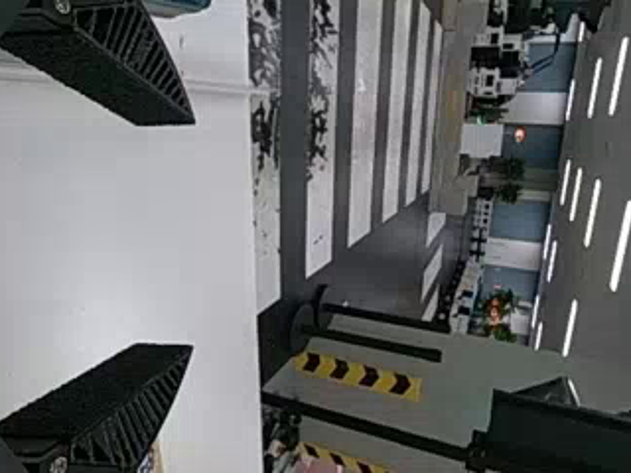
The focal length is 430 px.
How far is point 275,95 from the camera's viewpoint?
211.3 centimetres

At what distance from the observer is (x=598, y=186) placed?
7357mm

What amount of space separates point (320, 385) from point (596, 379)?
5.622 ft

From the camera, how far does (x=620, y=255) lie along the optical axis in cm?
538.5

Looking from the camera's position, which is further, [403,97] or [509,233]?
[509,233]

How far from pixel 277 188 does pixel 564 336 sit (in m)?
8.130

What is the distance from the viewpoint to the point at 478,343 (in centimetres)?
292.3

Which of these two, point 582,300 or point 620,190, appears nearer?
point 620,190

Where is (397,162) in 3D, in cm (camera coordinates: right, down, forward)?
(85.9, -77.4, 441.6)

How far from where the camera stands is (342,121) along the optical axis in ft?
9.558

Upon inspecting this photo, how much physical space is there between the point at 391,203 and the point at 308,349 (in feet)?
6.947

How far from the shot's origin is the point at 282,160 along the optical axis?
2263mm

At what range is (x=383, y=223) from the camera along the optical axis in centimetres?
424.9

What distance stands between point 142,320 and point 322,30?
236.4cm

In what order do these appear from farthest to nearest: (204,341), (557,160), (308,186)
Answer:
(557,160) → (308,186) → (204,341)

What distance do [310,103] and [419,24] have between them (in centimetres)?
280.0

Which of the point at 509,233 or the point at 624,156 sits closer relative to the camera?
the point at 624,156

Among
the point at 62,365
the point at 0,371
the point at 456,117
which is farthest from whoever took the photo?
the point at 456,117

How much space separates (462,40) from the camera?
669.9 centimetres

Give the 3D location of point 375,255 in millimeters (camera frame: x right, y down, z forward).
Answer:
(592, 182, 4152)

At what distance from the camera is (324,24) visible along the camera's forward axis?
2.493 metres

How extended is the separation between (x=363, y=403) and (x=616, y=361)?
4177 mm

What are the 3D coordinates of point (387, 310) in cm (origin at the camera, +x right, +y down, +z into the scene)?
(84.3, 86.0, 494.0)
